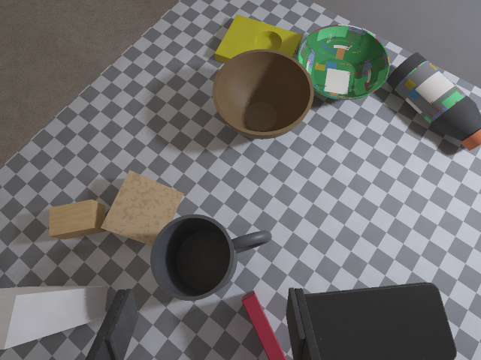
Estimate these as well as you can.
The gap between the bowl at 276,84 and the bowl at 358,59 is 1.0 cm.
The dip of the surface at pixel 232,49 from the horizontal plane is 0°.
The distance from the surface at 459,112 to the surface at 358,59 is 13.3 cm.
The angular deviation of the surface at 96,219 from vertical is 1°.
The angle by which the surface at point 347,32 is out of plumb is 31°.
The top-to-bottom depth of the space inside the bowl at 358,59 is 3.0 cm.
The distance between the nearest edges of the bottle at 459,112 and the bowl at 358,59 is 0.8 cm.
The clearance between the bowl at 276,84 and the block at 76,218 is 16.2 cm.
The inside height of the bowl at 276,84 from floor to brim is 5.4 cm.
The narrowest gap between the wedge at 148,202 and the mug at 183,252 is 1.8 cm.
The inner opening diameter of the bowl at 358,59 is 10.5 cm.
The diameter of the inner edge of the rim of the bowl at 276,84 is 10.1 cm.
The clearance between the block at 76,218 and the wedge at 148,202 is 0.9 cm.
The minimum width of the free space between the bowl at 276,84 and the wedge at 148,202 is 9.4 cm.
